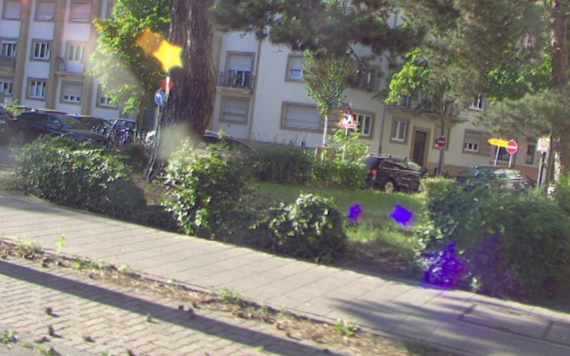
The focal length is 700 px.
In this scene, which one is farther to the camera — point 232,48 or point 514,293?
point 232,48

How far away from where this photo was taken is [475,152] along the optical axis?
53.7 metres

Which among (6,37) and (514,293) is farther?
(6,37)

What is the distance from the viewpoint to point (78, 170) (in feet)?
33.7

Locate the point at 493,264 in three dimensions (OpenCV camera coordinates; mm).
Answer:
(2228, 892, 7579)

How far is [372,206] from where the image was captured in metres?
15.3

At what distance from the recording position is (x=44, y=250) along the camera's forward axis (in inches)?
298

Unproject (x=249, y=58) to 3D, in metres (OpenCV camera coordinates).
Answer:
(-2.54, -8.02, 48.00)

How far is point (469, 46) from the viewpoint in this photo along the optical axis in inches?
858

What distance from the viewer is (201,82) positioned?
519 inches

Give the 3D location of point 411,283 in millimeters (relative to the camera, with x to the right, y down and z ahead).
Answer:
(1391, 1123, 7800)

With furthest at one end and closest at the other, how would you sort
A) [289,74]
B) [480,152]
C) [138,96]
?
[480,152] > [289,74] > [138,96]

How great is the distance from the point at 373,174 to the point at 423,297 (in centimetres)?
1841

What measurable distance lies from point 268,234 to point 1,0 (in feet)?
184

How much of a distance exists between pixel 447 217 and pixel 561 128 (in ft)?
50.1

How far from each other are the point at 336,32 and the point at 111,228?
14.7 feet

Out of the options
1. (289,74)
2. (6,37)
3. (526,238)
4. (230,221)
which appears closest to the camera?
(526,238)

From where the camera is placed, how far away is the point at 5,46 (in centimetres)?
5780

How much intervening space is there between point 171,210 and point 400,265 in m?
3.28

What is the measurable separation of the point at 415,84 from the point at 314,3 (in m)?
28.4

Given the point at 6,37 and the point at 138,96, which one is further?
the point at 6,37

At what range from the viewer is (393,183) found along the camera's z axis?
1020 inches

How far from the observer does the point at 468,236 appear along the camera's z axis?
7.70 m
